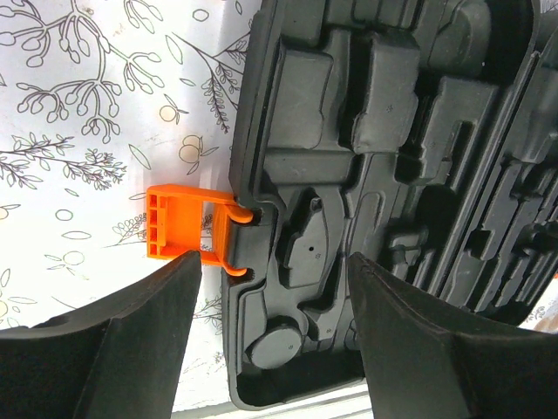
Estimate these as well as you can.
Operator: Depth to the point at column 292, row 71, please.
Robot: Maybe 129 millimeters.
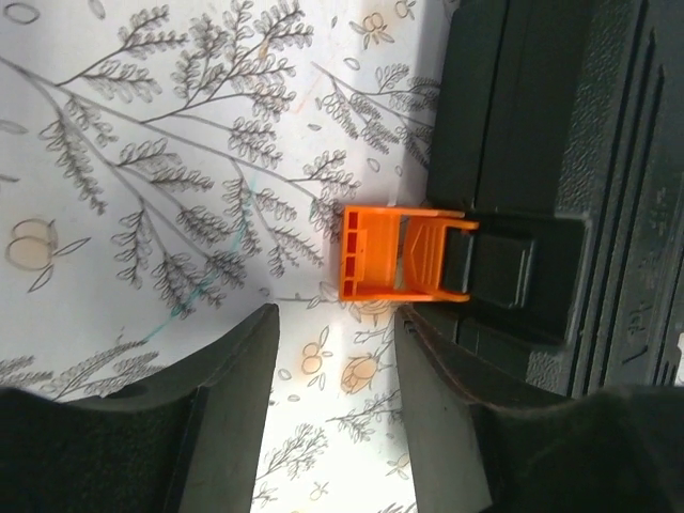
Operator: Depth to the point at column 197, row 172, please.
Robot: Maybe 126 millimeters.
